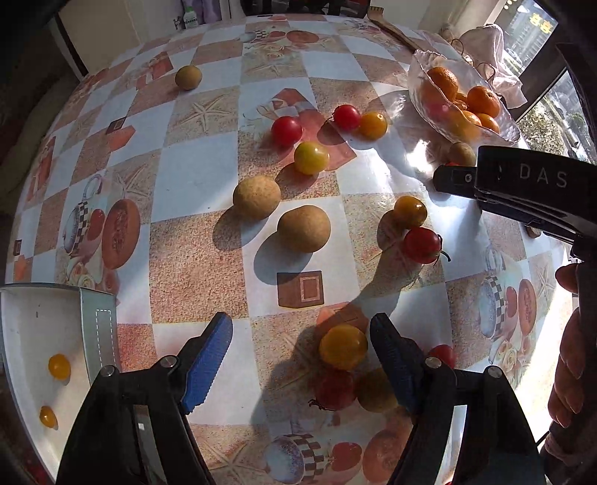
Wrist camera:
Query: Is it the case that point (368,135) is closer to the camera than point (415,259)? Return a boolean.
Result: false
Query: Is it the case that point (242,80) is closer to the camera than point (178,269)? Return a boolean.
Result: false
Query: Estimate the distance that separates point (368,135) and point (370,230). Answer in m. Roughly is fine.
Result: Best guess: 0.08m.
Query: Give the depth of point (442,344) relative to the camera. Answer in m. Roughly is fine.
Result: It's 0.12m away.
Query: depth from camera for point (133,330)
Answer in m. Roughly is fine.
Result: Roughly 0.11m.
